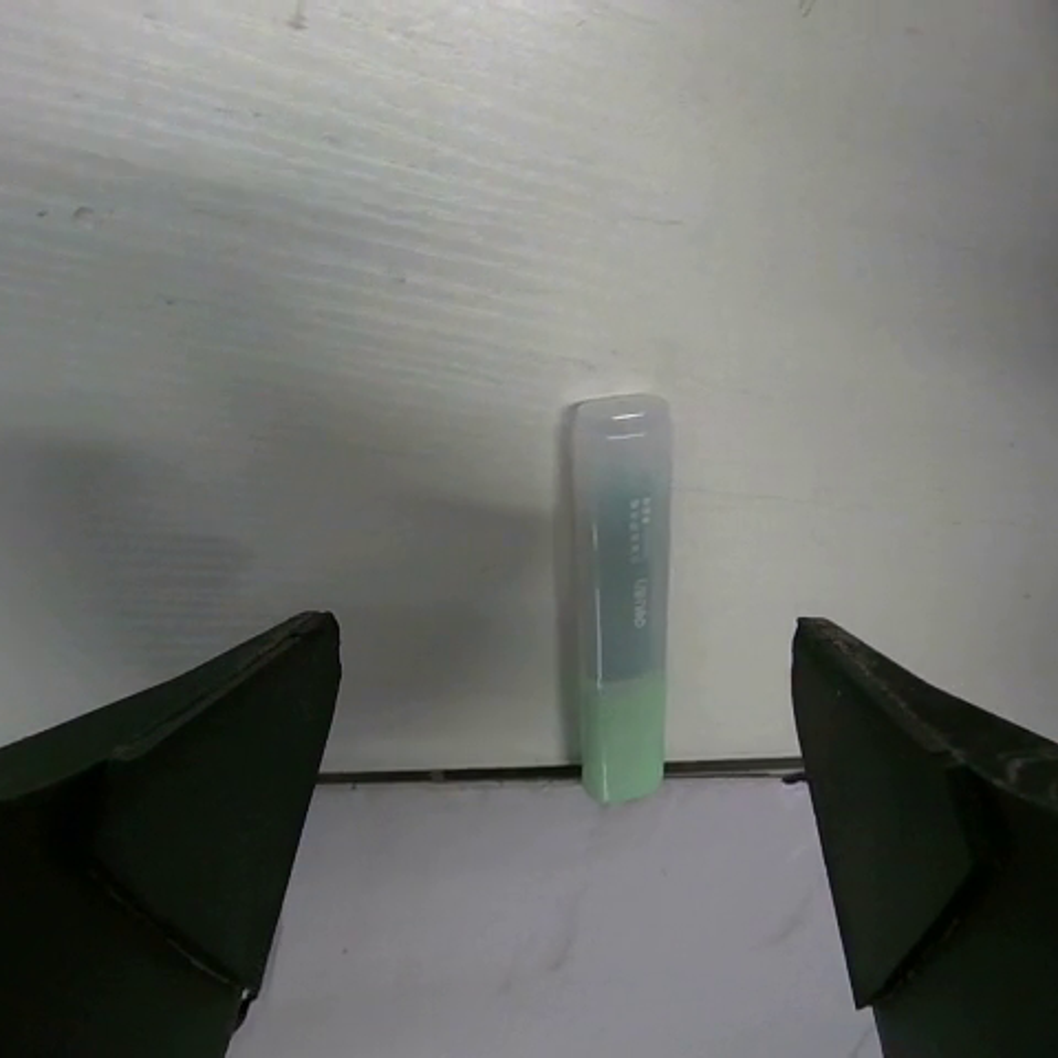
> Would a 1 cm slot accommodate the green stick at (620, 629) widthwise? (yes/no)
no
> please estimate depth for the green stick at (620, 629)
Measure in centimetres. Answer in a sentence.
In this image, the depth of the green stick at (620, 629) is roughly 21.8 cm.
